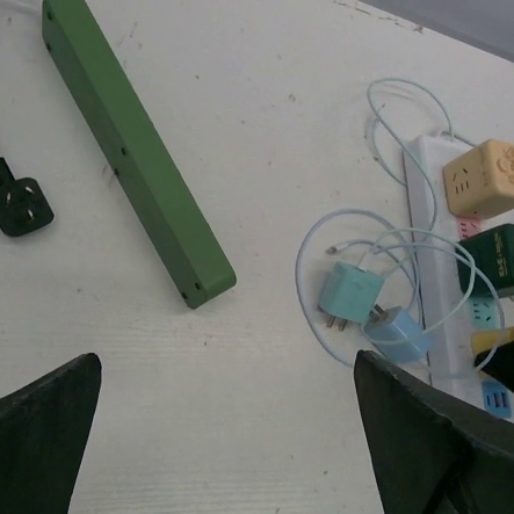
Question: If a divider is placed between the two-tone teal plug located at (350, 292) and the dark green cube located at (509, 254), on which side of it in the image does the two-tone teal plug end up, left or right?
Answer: left

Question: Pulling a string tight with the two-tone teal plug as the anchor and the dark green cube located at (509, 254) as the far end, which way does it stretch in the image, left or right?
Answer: right

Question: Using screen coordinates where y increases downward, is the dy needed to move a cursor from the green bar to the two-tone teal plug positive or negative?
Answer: positive

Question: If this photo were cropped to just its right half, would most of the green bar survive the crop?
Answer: no

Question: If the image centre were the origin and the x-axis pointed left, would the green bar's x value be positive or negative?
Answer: positive

